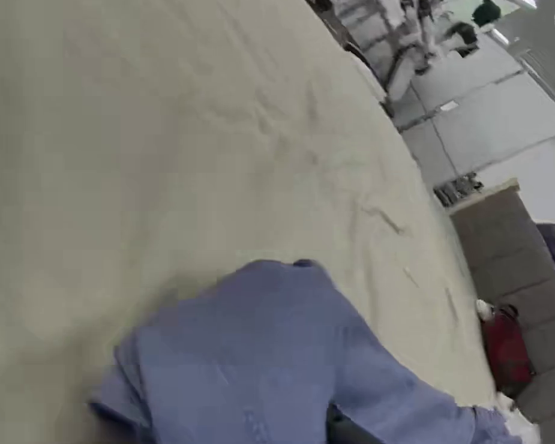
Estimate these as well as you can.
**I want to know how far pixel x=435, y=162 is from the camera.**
3.04 m.

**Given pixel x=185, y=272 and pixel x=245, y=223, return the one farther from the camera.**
Pixel x=245, y=223.

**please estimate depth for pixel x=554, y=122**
2.31 m.

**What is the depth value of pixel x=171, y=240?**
0.15 m.

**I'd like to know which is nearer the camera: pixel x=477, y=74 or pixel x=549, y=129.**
Pixel x=549, y=129.

